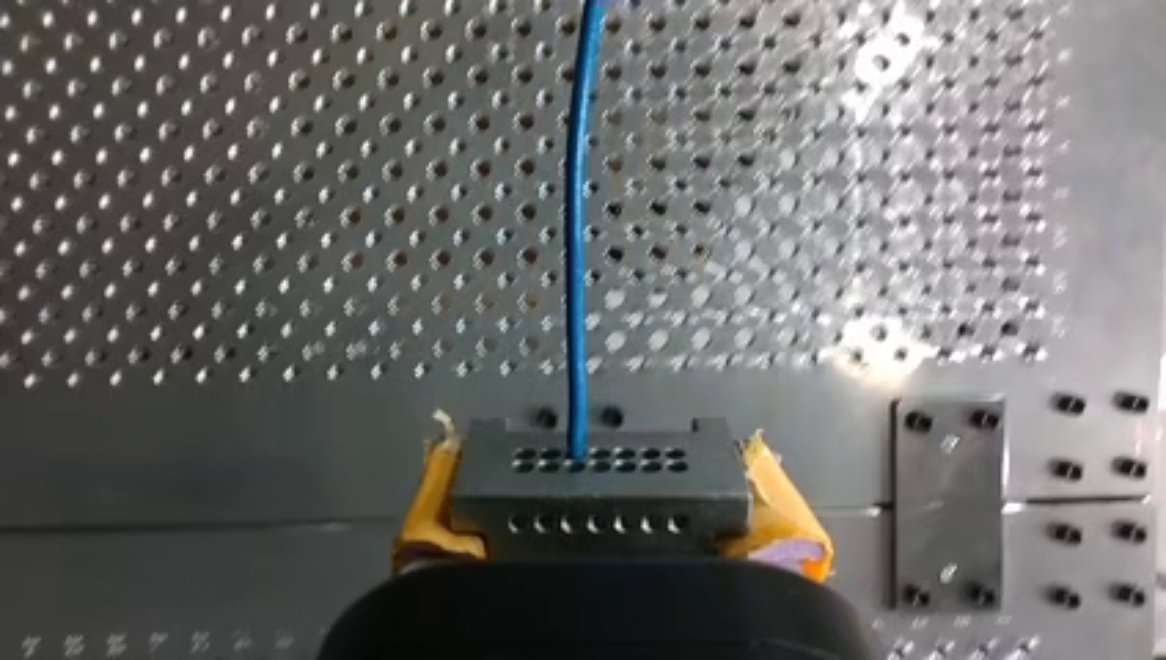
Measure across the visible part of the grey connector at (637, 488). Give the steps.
Physical size ≈ 4.3 cm
Endpoints: (455, 488), (746, 488)
Apparent size = 746 − 455 = 291 px
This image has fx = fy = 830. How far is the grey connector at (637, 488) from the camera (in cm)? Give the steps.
Depth = focal length × physical size ÷ apparent size = 830 × 4.3 ÷ 291 = 12.3 cm
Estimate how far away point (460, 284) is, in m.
0.382
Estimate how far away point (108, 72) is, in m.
0.372
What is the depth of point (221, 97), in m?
0.373
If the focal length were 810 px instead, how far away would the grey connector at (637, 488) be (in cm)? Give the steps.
Depth = focal length × physical size ÷ apparent size = 810 × 4.3 ÷ 291 = 12.0 cm
